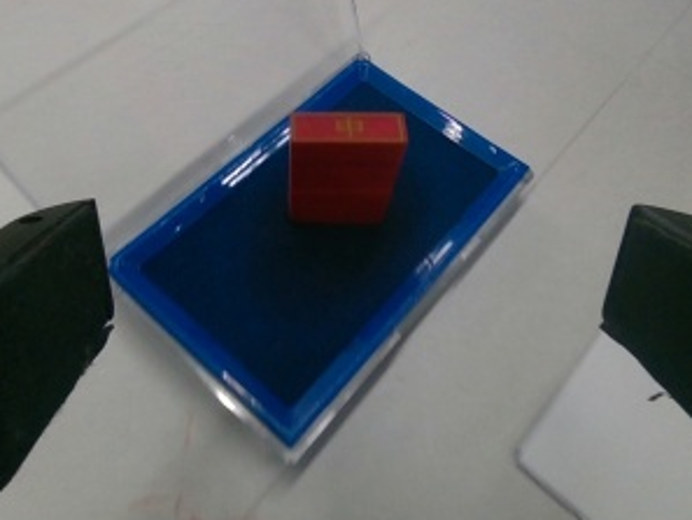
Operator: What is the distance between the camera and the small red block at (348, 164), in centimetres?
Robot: 14 centimetres
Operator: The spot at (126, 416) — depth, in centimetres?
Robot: 15 centimetres
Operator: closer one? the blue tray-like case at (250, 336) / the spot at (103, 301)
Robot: The spot at (103, 301)
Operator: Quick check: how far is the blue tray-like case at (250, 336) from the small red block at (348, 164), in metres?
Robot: 0.06 metres
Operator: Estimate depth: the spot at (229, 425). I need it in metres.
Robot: 0.15 metres
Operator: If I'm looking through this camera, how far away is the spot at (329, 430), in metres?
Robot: 0.16 metres
